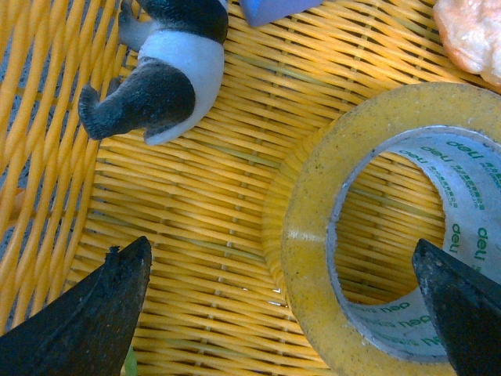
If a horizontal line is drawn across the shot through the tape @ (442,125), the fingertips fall below it.
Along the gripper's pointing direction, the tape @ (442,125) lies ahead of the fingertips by 2.2 cm.
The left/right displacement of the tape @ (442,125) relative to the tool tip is 5.4 cm right.
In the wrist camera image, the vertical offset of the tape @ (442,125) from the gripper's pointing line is 3.4 cm up.
